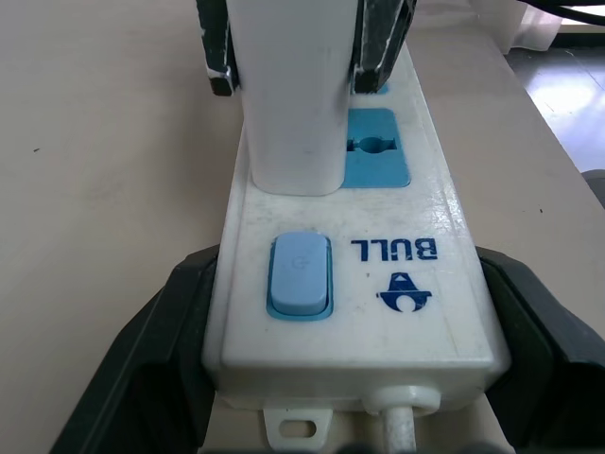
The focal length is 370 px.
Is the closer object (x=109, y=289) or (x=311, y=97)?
(x=311, y=97)

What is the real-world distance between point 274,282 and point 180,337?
0.066 feet

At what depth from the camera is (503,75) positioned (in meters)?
0.175

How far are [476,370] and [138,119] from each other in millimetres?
150

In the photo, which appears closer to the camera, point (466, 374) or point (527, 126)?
point (466, 374)

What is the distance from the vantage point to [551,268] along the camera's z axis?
0.111 metres

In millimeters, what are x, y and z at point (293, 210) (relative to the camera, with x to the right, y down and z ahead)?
(-2, -4, 90)

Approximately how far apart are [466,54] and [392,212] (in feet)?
0.468

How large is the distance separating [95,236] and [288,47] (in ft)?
0.294

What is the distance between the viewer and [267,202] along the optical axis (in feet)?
0.301

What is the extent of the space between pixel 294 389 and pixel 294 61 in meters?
0.063

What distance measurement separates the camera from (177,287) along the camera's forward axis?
0.245ft

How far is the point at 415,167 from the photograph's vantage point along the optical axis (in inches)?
3.91

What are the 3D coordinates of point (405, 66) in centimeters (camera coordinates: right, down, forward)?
(3.7, -5.9, 13.4)

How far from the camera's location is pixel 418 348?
0.068 m

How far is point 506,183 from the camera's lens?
5.20 inches

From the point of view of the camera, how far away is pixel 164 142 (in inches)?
5.72

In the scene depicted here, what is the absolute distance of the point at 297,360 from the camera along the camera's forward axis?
0.220ft

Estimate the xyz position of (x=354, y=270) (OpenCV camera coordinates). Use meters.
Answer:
(0.011, 0.009, 0.079)

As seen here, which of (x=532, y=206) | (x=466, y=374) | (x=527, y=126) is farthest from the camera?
(x=527, y=126)

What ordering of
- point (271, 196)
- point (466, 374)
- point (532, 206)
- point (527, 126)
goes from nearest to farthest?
point (466, 374)
point (271, 196)
point (532, 206)
point (527, 126)

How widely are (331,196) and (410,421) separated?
5.2 cm

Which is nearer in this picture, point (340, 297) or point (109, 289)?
point (340, 297)
